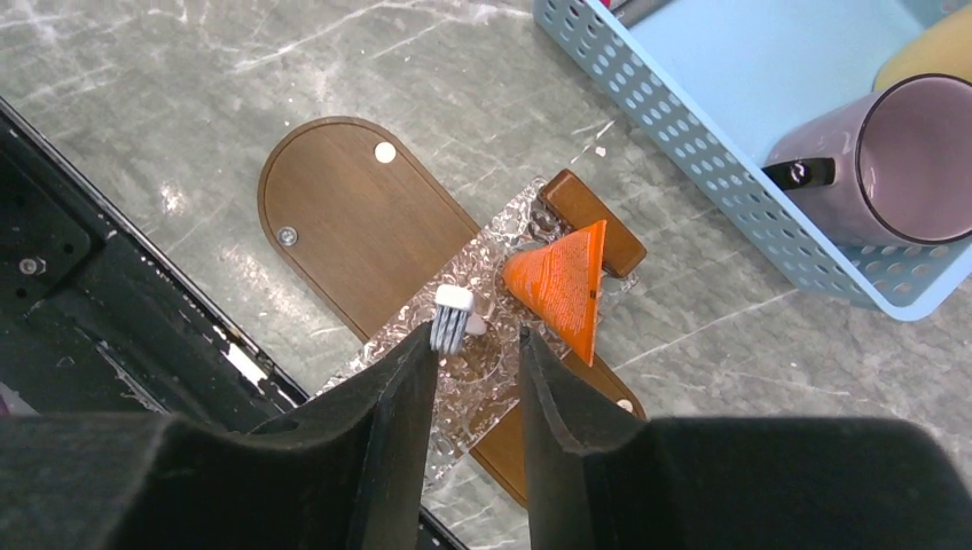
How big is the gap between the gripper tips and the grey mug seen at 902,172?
31.4 centimetres in a straight line.
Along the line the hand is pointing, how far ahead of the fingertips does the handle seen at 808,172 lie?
About 12.9 centimetres, forward only.
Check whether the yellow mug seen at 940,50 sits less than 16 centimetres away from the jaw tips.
No
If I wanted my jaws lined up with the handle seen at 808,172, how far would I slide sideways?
About 17.2 centimetres to the right, I think.
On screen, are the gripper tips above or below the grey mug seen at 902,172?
In the picture, the gripper tips are below the grey mug seen at 902,172.
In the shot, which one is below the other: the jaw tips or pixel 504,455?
In the shot, pixel 504,455 is below the jaw tips.
